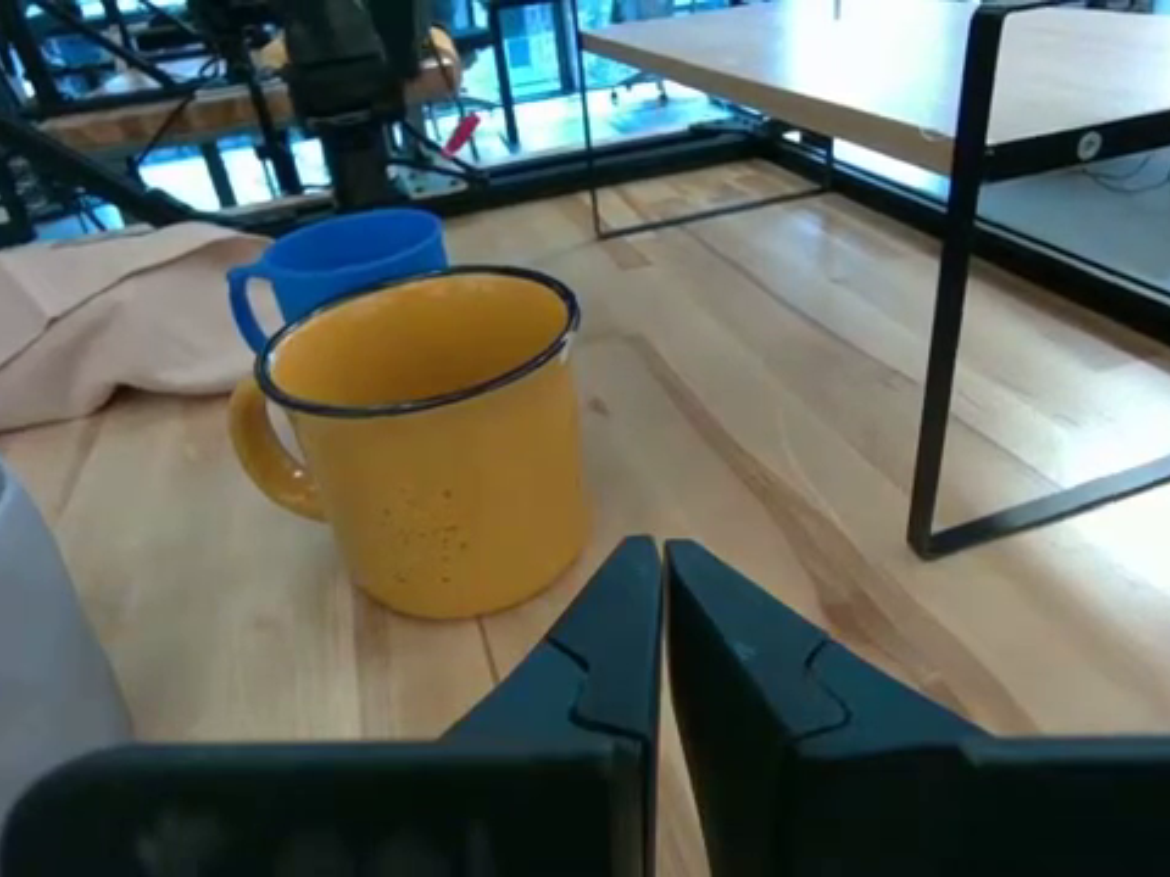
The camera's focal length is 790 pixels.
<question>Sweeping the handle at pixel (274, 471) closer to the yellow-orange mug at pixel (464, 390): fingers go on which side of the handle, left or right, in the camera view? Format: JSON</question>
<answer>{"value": "left"}</answer>
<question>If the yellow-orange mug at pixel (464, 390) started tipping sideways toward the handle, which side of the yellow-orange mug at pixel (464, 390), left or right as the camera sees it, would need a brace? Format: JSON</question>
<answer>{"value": "left"}</answer>
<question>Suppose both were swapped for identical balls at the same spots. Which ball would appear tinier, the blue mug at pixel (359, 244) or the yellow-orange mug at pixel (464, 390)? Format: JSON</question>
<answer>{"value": "the blue mug"}</answer>
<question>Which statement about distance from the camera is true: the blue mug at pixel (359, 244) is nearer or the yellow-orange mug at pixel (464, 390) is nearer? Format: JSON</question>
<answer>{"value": "the yellow-orange mug is nearer"}</answer>
